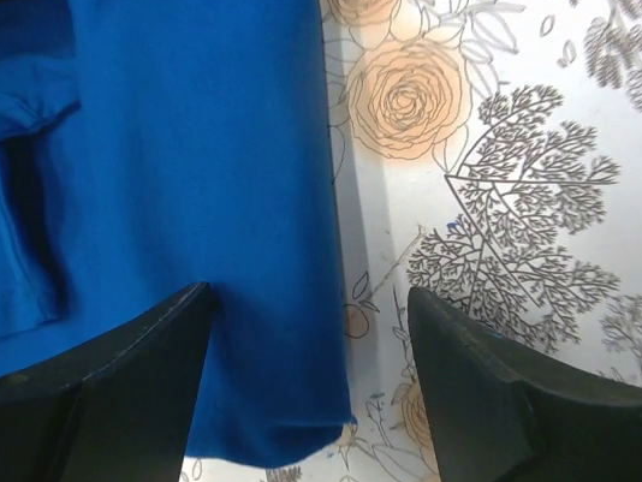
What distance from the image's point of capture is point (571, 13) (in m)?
0.137

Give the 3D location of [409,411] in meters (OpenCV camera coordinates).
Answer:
(0.030, 0.059, 0.163)

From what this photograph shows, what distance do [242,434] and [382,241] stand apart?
80 mm

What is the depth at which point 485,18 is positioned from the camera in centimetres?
14.5

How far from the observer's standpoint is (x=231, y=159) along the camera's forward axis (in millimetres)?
155

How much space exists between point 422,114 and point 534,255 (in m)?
0.056

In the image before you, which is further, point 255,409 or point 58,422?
point 255,409

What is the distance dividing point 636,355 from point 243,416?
0.399 ft

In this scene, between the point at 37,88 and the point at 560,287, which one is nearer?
the point at 560,287

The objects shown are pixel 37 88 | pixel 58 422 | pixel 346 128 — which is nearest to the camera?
pixel 58 422

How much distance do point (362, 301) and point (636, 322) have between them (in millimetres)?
82

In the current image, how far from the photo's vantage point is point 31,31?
0.192m

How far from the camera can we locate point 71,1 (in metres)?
0.171

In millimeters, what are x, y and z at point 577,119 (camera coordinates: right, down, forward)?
(75, -36, 138)

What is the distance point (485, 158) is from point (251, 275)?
8.3cm

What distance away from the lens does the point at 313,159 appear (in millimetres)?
153

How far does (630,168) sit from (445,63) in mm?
63

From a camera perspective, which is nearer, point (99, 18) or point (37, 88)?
point (99, 18)

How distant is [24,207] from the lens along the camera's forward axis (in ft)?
0.670

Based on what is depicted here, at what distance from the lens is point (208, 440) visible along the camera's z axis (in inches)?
6.22

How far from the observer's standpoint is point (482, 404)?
85mm

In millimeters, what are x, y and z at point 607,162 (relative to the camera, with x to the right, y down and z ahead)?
(83, -23, 136)

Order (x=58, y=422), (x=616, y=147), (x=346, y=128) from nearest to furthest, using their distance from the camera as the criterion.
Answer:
(x=58, y=422), (x=616, y=147), (x=346, y=128)
